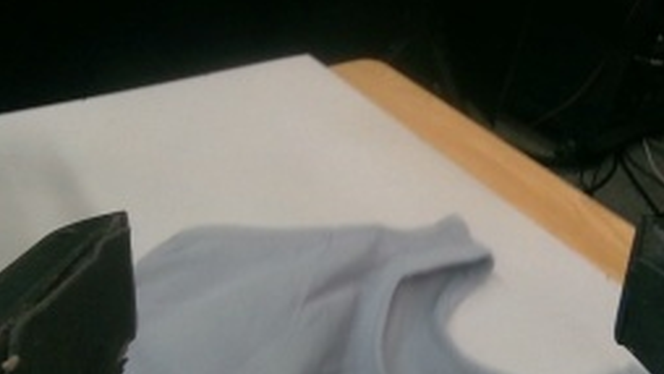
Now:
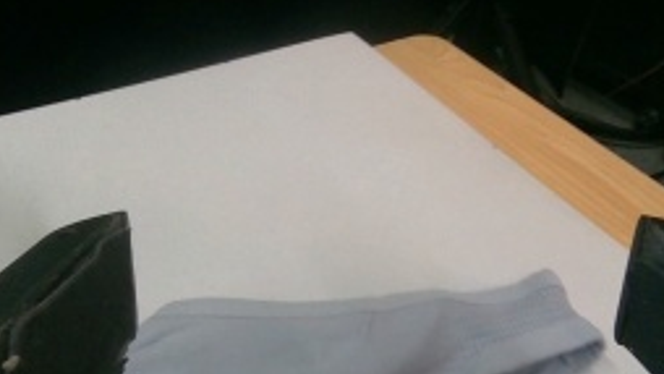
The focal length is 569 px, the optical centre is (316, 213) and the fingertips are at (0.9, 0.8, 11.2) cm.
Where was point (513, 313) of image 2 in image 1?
[429, 240]
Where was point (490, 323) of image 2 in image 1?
[412, 244]
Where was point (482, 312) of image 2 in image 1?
[408, 239]
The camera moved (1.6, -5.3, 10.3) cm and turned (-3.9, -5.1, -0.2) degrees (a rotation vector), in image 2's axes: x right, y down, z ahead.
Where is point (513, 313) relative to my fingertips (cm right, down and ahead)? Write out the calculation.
In image 1: (429, 240)
Lens distortion: small
With the camera's turn undone = (429, 240) rotated by (3.9, 5.1, 0.2) degrees = (483, 202)
Shift in y = 202 − 313 = -111 px
Pixels from centre = 202 − 213 = -11 px
Depth = (focal length × move down − pixels from centre × move ahead) / shift = (569 × (-5.3) − (-11) × 10.3) / (-111) = (-3015.7 − (-113.3)) / (-111) = -2902.4 / (-111) = 26.1 cm
Right of the camera = (x − centre x) × depth / focal length = (513 − 316) × 26.1 / 569 = 9.0 cm
Down from the camera = (y − centre y) × depth / focal length = (313 − 213) × 26.1 / 569 = 4.6 cm
From the fingertips = (right, down, depth) − fingertips = (9.0, 4.6, 26.1) − (0.9, 0.8, 11.2) = (8.1, 3.8, 14.9) cm
Would closing now pinch that exact spot? no
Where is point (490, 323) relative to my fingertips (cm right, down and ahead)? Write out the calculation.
In image 1: (412, 244)
Lens distortion: small
With the camera's turn undone = (412, 244) rotated by (3.9, 5.1, 0.2) degrees = (465, 206)
Shift in y = 206 − 323 = -117 px
Pixels from centre = 206 − 213 = -7 px
Depth = (focal length × move down − pixels from centre × move ahead) / shift = (569 × (-5.3) − (-7) × 10.3) / (-117) = (-3015.7 − (-72.1)) / (-117) = -2943.6 / (-117) = 25.2 cm
Right of the camera = (x − centre x) × depth / focal length = (490 − 316) × 25.2 / 569 = 7.7 cm
Down from the camera = (y − centre y) × depth / focal length = (323 − 213) × 25.2 / 569 = 4.9 cm
From the fingertips = (right, down, depth) − fingertips = (7.7, 4.9, 25.2) − (0.9, 0.8, 11.2) = (6.8, 4.1, 14.0) cm
Would closing now pinch that exact spot? no
